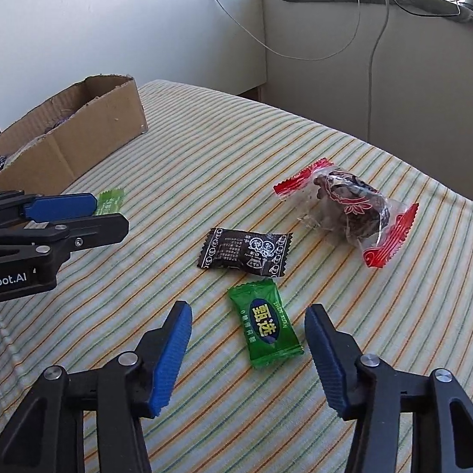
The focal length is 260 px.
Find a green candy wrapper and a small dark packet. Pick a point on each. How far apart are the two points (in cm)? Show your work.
Green candy wrapper: at (270, 337), depth ≈ 11.8 cm
Small dark packet: at (251, 252), depth ≈ 14.3 cm
Offset in the image plane ≈ 4.0 cm
Depth offset = 14.3 − 11.8 = 2.5 cm
Total distance = √(offset in the image plane² + depth offset²) = √(4.0² + 2.5²) = 4.7 cm
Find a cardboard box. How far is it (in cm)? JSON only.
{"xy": [101, 109], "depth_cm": 19.6}
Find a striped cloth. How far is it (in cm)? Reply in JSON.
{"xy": [247, 447], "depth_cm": 9.1}
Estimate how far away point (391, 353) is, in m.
0.109
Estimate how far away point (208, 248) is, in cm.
15.4
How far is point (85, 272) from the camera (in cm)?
15.3
